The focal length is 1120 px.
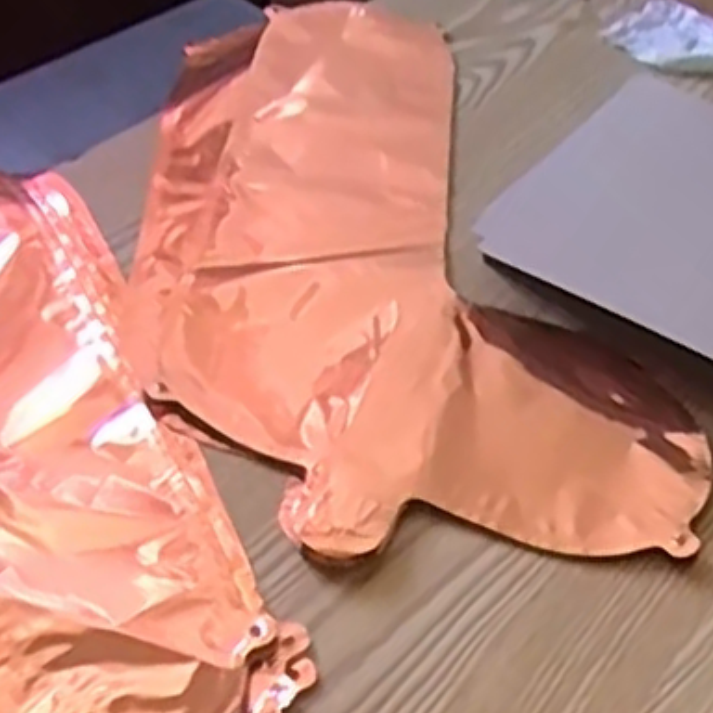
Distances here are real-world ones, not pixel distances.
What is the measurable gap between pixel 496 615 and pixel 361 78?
0.383 metres

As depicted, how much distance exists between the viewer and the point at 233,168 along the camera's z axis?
630mm

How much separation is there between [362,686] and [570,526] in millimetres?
114

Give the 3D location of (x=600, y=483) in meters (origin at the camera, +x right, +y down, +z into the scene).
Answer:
(0.106, 0.055, 0.486)

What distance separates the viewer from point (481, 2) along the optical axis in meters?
0.779

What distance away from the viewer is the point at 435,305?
1.817 feet

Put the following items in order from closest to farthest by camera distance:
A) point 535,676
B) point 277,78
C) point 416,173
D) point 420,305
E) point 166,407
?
point 535,676, point 166,407, point 420,305, point 416,173, point 277,78

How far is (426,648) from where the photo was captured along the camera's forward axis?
43.1cm

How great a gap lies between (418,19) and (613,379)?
334 millimetres

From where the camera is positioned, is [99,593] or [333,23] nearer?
[99,593]

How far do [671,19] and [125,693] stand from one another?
0.595 m

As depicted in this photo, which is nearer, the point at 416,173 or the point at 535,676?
the point at 535,676

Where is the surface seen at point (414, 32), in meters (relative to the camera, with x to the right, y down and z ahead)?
(0.039, -0.217, 0.743)

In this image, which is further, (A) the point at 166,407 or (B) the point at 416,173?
(B) the point at 416,173

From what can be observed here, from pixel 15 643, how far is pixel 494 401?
0.230 meters

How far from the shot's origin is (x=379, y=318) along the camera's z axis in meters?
0.543

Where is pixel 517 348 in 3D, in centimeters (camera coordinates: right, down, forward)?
(7.9, -0.4, 54.5)

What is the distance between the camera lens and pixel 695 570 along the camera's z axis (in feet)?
1.507

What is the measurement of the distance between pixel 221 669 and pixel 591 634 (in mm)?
143

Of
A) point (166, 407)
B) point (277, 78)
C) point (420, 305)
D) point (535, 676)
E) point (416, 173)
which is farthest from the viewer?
point (277, 78)

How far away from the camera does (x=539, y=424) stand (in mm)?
510

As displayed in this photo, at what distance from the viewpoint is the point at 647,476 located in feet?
1.600

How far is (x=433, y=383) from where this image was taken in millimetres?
519
